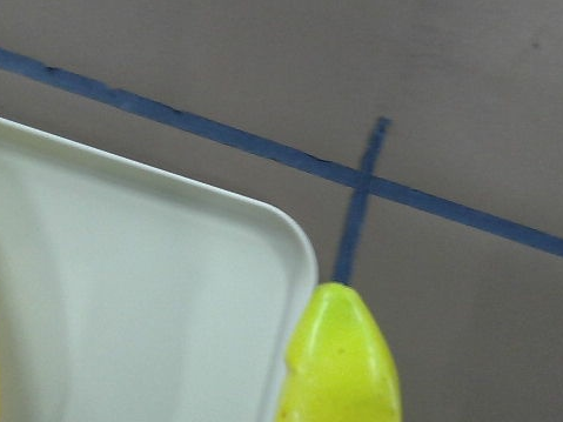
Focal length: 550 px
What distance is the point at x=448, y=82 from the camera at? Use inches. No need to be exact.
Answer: 12 in
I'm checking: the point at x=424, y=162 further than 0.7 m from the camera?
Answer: No
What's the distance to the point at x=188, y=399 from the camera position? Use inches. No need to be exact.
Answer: 10 in
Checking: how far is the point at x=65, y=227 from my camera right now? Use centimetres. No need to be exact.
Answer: 26 cm
